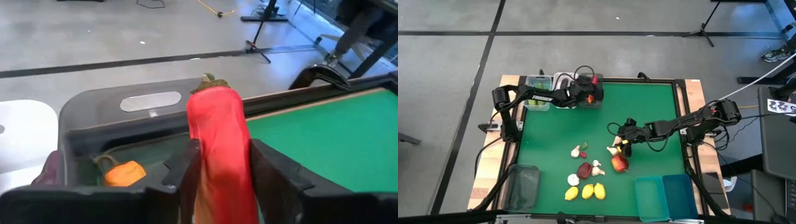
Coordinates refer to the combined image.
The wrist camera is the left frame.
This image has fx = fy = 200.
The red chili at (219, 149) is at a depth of 0.10 m.
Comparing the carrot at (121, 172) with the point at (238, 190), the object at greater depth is the carrot at (121, 172).
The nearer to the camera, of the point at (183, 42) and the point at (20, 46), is the point at (20, 46).
